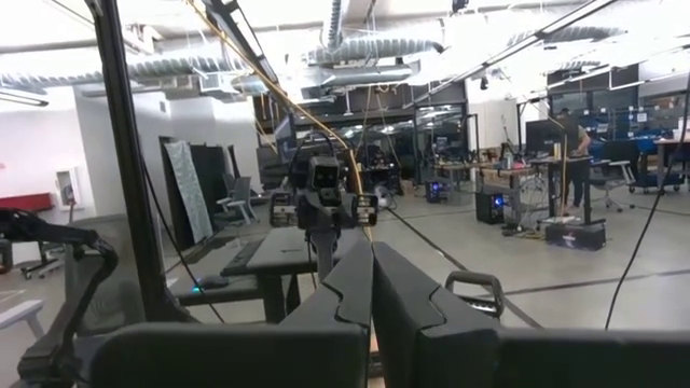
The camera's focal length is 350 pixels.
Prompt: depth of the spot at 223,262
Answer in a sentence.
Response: The z-distance from the camera to the spot at 223,262 is 58.8 in.

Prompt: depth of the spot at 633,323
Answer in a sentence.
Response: The z-distance from the camera to the spot at 633,323 is 94.7 in.

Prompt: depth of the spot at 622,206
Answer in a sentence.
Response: The z-distance from the camera to the spot at 622,206 is 212.3 in.

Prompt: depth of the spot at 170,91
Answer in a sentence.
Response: The z-distance from the camera to the spot at 170,91 is 218.5 in.

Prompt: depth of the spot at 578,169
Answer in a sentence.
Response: The z-distance from the camera to the spot at 578,169 is 171.8 in.

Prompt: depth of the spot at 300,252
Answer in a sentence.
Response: The z-distance from the camera to the spot at 300,252 is 52.6 in.

